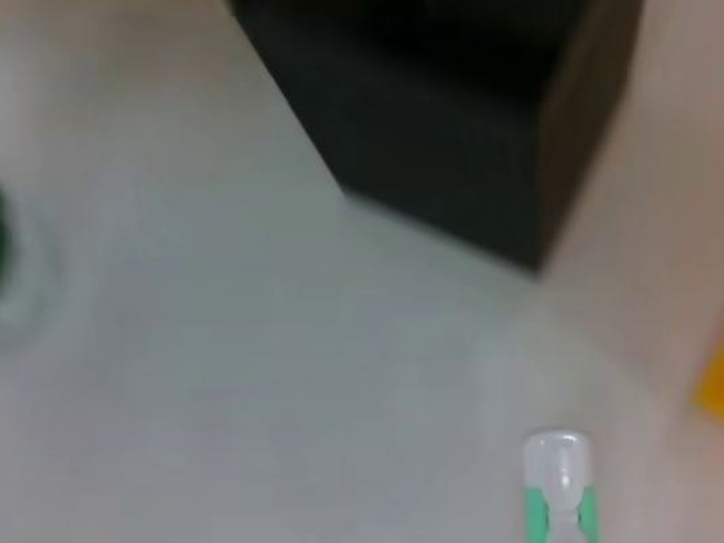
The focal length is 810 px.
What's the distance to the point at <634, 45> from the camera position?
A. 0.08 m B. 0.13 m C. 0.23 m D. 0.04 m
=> C
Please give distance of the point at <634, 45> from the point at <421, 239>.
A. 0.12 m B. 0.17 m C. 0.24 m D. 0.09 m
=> D
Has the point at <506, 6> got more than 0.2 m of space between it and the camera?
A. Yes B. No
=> A
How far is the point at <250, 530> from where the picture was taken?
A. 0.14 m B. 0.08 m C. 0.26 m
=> C
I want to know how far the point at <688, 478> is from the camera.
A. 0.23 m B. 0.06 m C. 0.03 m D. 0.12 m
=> A
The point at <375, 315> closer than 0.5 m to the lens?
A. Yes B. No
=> A
